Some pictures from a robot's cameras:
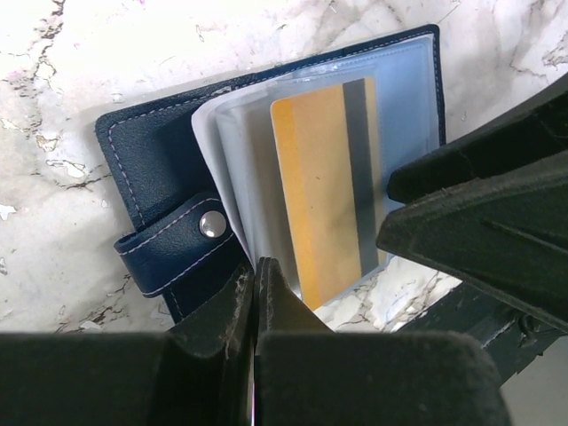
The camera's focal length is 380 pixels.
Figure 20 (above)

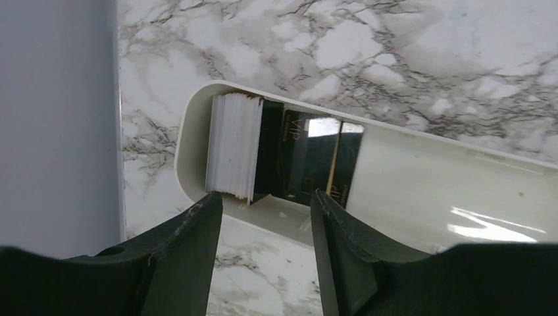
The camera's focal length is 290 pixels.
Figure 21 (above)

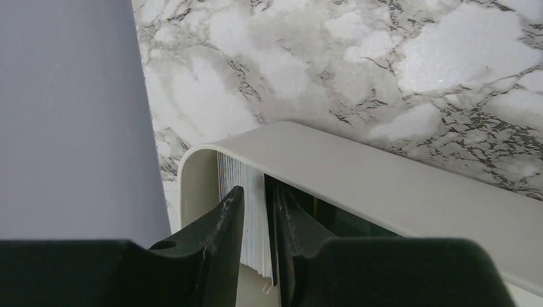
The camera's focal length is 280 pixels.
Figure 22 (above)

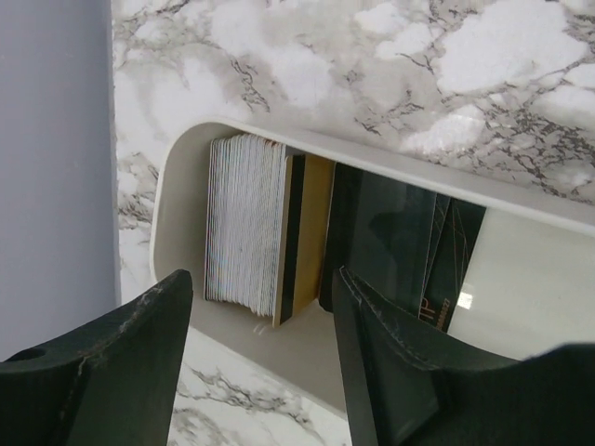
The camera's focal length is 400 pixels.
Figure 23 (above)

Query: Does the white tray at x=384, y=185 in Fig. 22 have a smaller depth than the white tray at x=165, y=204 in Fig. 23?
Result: yes
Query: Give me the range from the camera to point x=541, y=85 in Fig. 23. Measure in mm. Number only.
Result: 179
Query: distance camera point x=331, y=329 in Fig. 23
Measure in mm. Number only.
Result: 210
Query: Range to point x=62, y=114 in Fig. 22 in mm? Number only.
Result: 264
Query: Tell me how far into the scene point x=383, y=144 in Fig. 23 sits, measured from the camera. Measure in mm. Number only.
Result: 215
